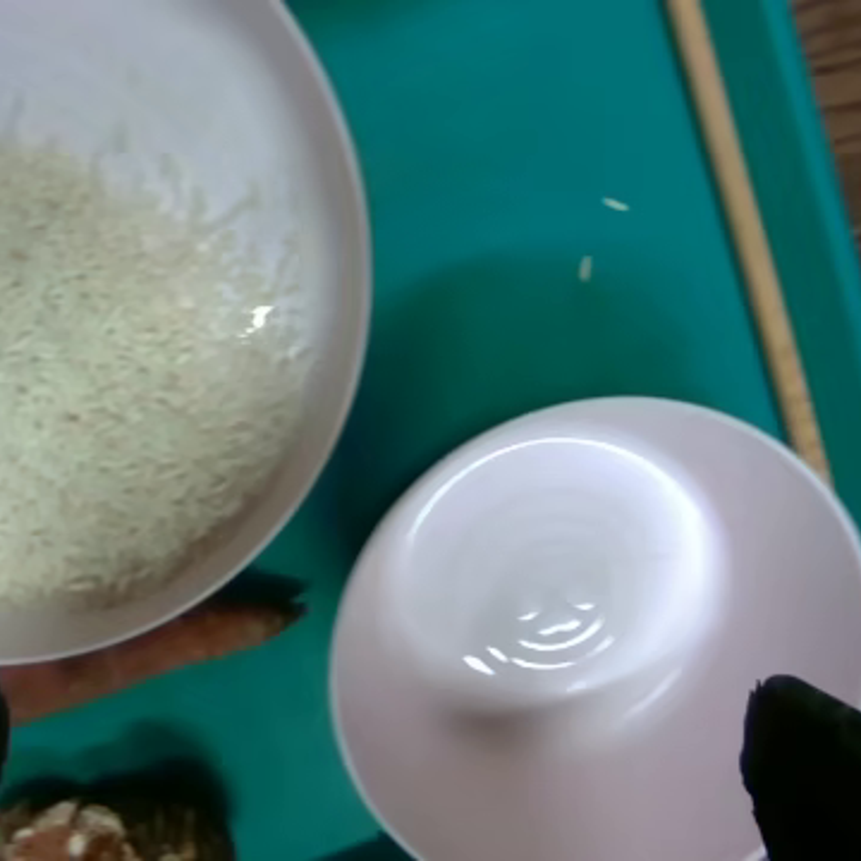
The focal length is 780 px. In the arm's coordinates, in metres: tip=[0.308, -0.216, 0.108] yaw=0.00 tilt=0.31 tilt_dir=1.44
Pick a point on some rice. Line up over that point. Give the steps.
Rice: pixel (32, 333)
Going straight down, the gripper lands at: (359, 550)
Offset right in the image: about -0.081 m
Offset up in the image: about 0.042 m
Image right, in the arm's axes = (cos(yaw), sin(yaw)) = (cos(0.00), sin(0.00)) = (1.000, 0.000)
Image up, in the arm's axes = (-sin(yaw), cos(yaw)) = (0.000, 1.000)
Move = offset right * image right + offset up * image up = -0.081 * (1.000, 0.000) + 0.042 * (0.000, 1.000) = (-0.081, 0.042) m
New position = tip + move = (0.308, -0.216) + (-0.081, 0.042) = (0.227, -0.174) m
Length of the move = sqrt((-0.081)^2 + 0.042^2) = 0.091 m
Lined up to begin with (within 0.02 m)? 0.091 >= 0.02, so no
